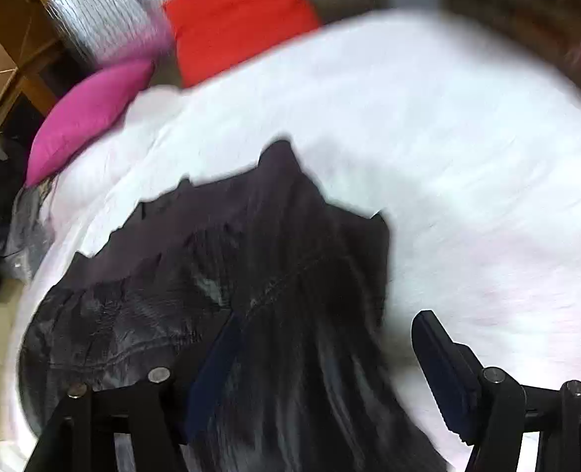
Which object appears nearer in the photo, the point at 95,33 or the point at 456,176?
the point at 456,176

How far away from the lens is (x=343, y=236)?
175 mm

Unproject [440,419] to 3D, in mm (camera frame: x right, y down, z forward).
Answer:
(89, 115, 147)

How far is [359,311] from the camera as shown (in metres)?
0.146

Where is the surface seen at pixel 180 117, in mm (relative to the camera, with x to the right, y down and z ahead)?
(-241, -251, 594)

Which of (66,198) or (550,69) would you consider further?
(66,198)

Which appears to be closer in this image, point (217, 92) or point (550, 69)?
point (550, 69)

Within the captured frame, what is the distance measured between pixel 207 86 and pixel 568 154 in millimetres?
698

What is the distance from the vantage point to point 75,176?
0.632 meters

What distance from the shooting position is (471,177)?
229mm

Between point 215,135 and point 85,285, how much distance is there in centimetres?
29.9

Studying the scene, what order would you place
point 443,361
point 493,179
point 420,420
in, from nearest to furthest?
point 443,361, point 420,420, point 493,179

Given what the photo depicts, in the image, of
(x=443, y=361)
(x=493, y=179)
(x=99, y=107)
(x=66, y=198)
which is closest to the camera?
(x=443, y=361)

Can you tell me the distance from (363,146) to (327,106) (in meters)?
0.109

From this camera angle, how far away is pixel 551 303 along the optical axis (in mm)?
148

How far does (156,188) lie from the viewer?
0.460m

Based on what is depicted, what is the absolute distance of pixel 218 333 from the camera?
9.7 cm

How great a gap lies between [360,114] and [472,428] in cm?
34.5

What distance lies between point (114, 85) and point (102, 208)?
332 millimetres

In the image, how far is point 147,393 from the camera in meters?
0.067

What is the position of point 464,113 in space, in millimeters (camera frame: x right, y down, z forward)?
(186, -133, 272)

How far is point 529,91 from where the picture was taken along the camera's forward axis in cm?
25.2

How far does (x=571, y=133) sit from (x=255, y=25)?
2.361 feet
